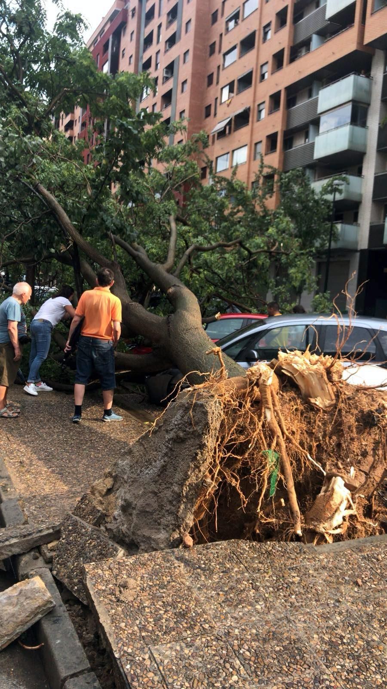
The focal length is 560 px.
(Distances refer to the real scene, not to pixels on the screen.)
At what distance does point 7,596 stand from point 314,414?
2182mm

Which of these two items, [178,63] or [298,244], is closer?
[298,244]

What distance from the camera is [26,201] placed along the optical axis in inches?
390

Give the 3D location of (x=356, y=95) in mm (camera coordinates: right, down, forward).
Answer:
(7858, -11979, 26766)

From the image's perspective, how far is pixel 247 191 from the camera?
1006 inches

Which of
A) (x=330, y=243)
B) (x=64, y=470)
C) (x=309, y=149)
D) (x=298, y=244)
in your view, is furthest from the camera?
(x=309, y=149)

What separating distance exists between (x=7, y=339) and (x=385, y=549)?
18.5 feet

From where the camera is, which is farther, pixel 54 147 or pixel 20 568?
pixel 54 147

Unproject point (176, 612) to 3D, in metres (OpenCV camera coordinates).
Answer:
(-0.08, 1.23, 2.55)

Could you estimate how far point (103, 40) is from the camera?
6266 centimetres

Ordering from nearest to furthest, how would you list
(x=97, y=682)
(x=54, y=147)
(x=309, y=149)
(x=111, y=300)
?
(x=97, y=682)
(x=111, y=300)
(x=54, y=147)
(x=309, y=149)

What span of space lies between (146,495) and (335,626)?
1.31m

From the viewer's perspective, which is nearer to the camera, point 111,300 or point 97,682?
point 97,682

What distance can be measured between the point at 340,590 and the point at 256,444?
0.94 meters

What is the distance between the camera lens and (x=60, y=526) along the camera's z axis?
12.6ft

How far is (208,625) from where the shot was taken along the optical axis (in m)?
2.48

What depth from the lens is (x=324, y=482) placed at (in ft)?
12.2

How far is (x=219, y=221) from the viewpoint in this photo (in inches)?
888

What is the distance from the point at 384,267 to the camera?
27641mm

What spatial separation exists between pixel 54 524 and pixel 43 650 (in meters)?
1.08

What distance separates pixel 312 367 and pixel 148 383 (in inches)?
226

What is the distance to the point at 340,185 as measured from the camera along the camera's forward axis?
26.0m

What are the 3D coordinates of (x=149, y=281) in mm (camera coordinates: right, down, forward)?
(-868, -1241, 10945)
